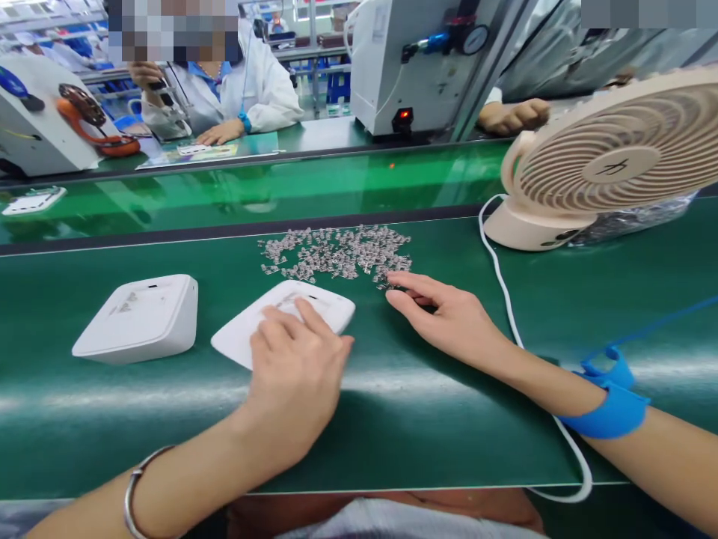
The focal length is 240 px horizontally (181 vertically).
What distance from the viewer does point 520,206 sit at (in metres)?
0.33

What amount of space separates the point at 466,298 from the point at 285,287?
16.8 centimetres

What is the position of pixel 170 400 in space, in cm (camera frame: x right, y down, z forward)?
(-16.8, 15.9, 18.1)

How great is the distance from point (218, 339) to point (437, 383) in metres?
0.20

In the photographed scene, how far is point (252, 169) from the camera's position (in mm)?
1013

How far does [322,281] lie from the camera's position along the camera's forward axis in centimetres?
29.5

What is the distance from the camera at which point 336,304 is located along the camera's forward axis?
0.826 ft

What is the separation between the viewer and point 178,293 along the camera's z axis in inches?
8.97

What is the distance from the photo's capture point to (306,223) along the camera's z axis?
74.1 centimetres

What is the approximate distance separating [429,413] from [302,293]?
17.3cm

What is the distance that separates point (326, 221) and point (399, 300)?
23.46 inches

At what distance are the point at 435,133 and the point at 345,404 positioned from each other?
2.455 feet

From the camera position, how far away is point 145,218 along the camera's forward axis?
27.22 inches

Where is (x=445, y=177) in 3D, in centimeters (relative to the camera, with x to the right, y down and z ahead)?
(22.9, -34.4, 76.0)

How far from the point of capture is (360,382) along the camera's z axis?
214 mm

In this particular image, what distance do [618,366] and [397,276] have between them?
0.17 meters

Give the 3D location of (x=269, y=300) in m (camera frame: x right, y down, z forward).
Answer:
(-0.094, 0.043, 0.236)

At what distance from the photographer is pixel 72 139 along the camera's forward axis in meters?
0.45
